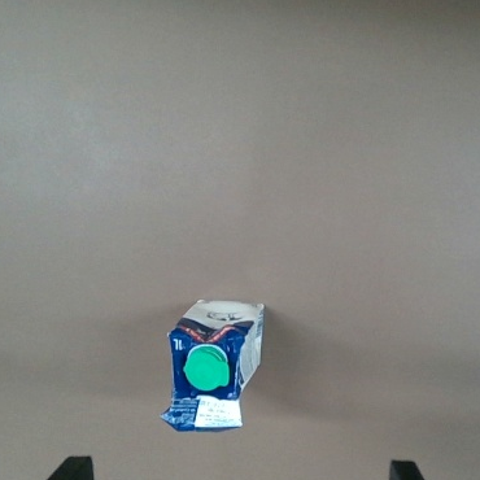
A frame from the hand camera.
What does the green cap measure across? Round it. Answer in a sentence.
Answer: A gripper closing on the green cap needs an opening of about 4 centimeters.
